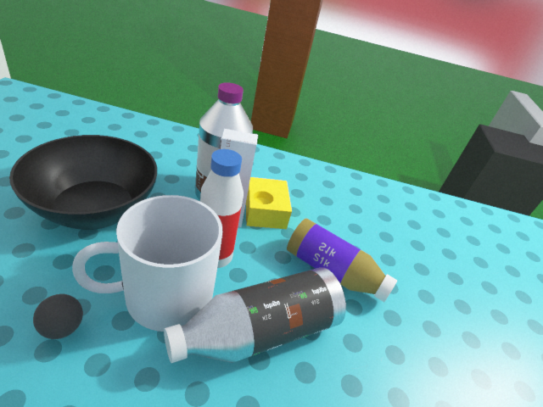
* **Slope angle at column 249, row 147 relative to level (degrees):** 89°
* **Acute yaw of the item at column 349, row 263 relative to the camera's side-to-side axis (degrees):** 35°
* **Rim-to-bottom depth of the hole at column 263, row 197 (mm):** 12 mm
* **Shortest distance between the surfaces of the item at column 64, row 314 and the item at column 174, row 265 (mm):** 11 mm
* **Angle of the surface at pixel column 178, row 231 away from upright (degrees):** 1°
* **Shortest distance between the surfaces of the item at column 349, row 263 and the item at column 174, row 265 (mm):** 101 mm
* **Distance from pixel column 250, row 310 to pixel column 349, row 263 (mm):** 146 mm
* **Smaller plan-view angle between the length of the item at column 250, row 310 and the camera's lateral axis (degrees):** 25°
